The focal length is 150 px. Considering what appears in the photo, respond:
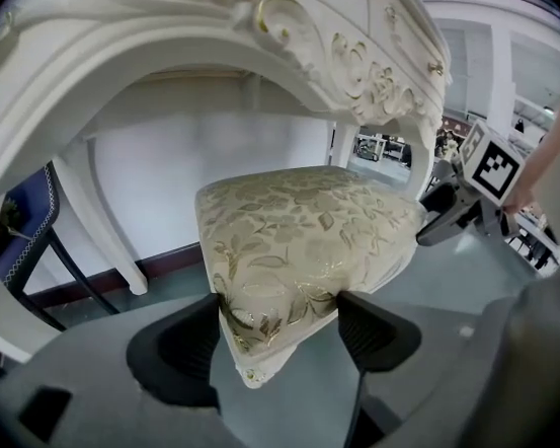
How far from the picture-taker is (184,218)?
1.528 ft

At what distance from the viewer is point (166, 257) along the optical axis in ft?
1.56

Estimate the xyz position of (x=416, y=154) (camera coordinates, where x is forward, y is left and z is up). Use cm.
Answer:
(34.9, -41.8, 20.9)

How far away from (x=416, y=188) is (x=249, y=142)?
0.57m

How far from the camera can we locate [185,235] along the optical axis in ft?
1.63

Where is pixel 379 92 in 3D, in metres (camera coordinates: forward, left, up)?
(0.105, -0.098, 0.128)

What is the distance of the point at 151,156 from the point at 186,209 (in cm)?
19.5

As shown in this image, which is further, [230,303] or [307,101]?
[307,101]

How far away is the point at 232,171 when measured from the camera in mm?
481

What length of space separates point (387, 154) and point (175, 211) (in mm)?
6281

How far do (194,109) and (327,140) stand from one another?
1.798 ft

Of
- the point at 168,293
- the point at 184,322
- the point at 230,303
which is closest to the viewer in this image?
the point at 184,322

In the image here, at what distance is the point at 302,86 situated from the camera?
88 mm

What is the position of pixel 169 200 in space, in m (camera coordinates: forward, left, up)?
(0.408, 0.340, 0.072)

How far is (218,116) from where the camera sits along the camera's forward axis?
0.36 meters

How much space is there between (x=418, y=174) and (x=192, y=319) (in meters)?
0.61

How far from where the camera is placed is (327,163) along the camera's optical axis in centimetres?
68.6

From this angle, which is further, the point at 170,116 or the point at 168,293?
the point at 168,293

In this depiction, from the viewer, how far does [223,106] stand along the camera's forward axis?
1.156 ft

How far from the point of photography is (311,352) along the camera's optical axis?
0.37m

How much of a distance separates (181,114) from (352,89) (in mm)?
423

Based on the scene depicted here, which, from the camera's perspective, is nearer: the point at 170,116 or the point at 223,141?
the point at 170,116

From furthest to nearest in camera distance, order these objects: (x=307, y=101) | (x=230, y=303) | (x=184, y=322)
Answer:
(x=307, y=101) > (x=230, y=303) > (x=184, y=322)
